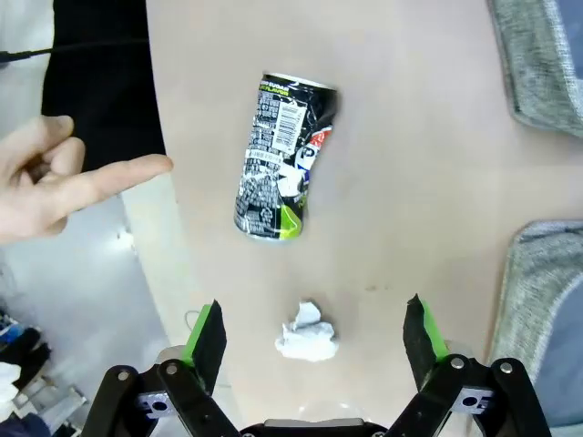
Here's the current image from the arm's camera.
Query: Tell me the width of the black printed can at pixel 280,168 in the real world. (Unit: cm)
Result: Somewhere near 4.7 cm.
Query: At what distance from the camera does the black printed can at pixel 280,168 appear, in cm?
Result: 21.3 cm or so.
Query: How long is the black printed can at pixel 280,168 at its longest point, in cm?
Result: Probably 10.6 cm.
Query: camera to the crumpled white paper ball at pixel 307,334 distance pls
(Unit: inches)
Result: Maybe 10.3 in.
